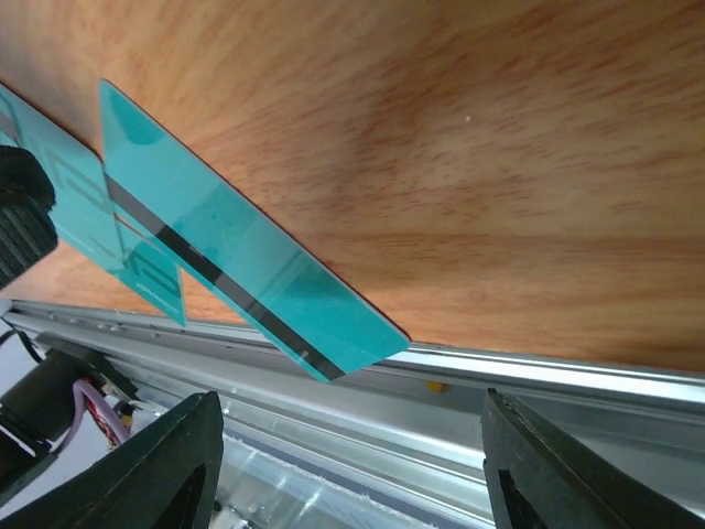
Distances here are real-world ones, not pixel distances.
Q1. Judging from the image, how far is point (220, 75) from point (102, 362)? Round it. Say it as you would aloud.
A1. thirty-five centimetres

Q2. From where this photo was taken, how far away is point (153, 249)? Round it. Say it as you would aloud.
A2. fourteen centimetres

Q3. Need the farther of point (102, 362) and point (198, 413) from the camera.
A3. point (102, 362)

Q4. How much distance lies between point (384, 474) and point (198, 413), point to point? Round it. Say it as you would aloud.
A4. ten centimetres

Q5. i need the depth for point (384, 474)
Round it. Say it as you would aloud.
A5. sixteen centimetres

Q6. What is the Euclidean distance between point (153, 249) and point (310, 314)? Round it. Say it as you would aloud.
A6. six centimetres

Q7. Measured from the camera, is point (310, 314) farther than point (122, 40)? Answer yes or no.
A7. yes

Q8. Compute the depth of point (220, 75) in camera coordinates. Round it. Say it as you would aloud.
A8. seven centimetres

